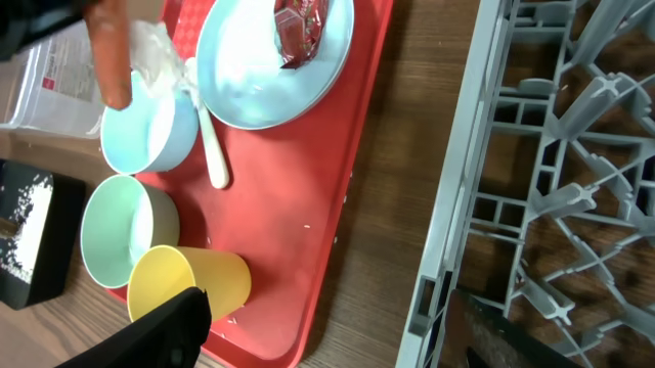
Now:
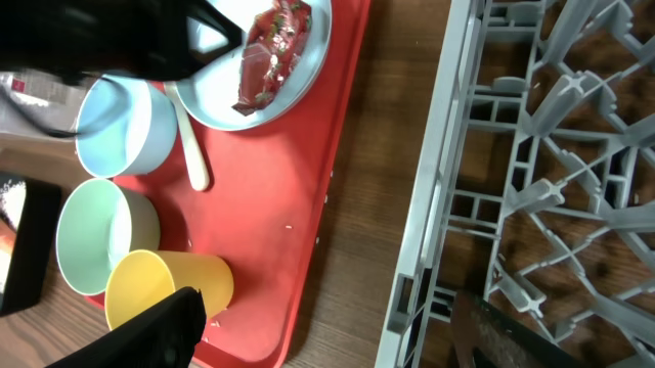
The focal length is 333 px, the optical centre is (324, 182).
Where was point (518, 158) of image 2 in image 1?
[544, 162]
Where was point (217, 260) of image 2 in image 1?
[235, 257]
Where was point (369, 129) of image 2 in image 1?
[390, 130]
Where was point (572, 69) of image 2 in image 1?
[603, 70]
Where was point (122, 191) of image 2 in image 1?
[144, 188]
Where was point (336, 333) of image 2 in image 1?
[352, 334]
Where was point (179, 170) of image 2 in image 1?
[200, 167]
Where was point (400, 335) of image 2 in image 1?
[422, 338]
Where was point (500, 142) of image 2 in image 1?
[525, 145]
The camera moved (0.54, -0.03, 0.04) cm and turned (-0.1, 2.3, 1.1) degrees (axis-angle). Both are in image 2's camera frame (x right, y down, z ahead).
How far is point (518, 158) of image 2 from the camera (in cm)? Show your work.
Same point in image 1: (544, 162)
Lens distortion: small
With the camera's turn undone = (544, 162) rotated by (0.1, -2.3, -1.1) degrees = (525, 158)
Disparity in x = 525 − 518 = 7 px, too small to triangulate
Depth ≈ 23.2 cm
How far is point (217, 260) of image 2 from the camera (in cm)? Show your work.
Same point in image 1: (235, 257)
Lens distortion: small
With the camera's turn undone = (235, 257) rotated by (0.1, -2.3, -1.1) degrees = (222, 259)
Disparity in x = 222 − 217 = 5 px, too small to triangulate
Depth ≈ 31.3 cm
